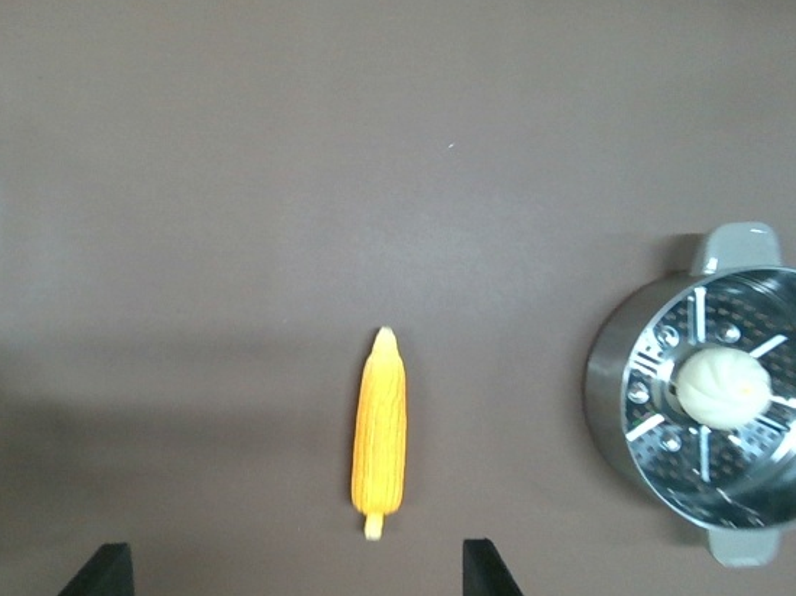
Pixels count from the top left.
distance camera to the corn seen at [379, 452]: 52.9 centimeters
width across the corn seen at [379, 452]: 4.5 centimeters
